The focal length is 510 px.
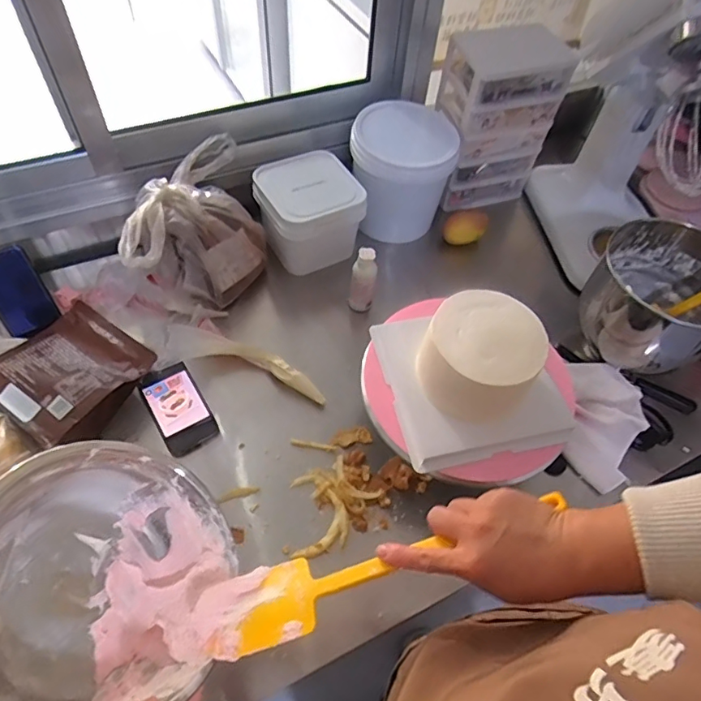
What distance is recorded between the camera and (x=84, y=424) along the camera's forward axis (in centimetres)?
73.5

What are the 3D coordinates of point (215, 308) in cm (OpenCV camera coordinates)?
(-23.0, -7.1, 86.9)

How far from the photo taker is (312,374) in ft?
2.763

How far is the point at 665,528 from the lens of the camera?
0.365 m

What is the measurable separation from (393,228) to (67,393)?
636 mm

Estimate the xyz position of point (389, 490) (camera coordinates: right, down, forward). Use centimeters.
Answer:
(5.7, 20.2, 73.7)

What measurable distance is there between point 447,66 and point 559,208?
370 millimetres

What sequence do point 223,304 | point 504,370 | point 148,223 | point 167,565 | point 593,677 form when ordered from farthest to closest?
point 223,304 > point 148,223 > point 504,370 > point 167,565 > point 593,677

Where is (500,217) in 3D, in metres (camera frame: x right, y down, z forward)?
(0.312, -0.276, 1.065)

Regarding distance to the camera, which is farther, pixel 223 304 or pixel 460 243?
pixel 460 243

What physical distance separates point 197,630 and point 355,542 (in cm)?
29.5

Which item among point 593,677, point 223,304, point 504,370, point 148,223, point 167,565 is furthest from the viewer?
point 223,304

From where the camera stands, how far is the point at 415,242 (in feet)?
3.374

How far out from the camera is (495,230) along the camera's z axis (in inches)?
41.88

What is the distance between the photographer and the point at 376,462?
2.542 ft

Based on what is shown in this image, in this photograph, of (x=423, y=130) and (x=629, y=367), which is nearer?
(x=629, y=367)

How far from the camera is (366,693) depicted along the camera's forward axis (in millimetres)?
1180

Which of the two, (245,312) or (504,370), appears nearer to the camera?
(504,370)

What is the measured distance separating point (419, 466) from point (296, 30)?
1.880m

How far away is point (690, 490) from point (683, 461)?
1.675 feet

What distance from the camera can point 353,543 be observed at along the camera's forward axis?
701 millimetres

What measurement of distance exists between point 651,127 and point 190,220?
81.9cm

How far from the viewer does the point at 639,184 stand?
3.552 feet
